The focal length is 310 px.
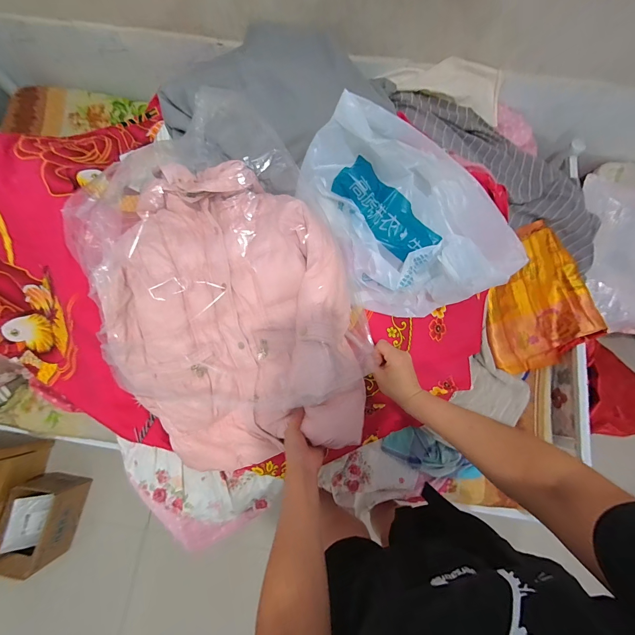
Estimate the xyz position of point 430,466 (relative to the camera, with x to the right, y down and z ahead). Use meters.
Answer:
(0.328, 0.434, 0.903)

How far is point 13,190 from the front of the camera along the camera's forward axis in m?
0.651

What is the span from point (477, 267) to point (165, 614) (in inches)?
66.05

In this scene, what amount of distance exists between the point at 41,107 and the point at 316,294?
145.8 centimetres

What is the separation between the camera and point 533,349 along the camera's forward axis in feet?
3.220

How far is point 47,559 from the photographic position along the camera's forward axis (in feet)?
3.744

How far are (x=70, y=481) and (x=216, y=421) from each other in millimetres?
1081

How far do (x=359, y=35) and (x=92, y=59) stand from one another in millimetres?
946

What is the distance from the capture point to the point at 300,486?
0.487m

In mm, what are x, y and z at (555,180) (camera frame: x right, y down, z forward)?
(823, -474, 1074)

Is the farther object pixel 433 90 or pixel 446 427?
pixel 433 90

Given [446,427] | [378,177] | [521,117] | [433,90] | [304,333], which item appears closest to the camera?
[446,427]

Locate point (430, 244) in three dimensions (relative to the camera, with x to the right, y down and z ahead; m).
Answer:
(0.245, -0.159, 0.676)

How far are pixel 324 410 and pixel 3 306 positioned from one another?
82.6cm

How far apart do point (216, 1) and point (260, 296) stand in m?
0.961

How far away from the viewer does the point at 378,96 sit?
2.474 feet

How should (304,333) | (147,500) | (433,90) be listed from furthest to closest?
(433,90), (147,500), (304,333)

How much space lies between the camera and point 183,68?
1093 millimetres

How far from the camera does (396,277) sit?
639mm

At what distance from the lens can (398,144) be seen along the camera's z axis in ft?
1.873

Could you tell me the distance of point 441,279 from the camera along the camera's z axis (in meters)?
0.618

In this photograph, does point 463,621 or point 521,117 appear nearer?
point 463,621

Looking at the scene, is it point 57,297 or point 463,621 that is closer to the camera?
point 463,621
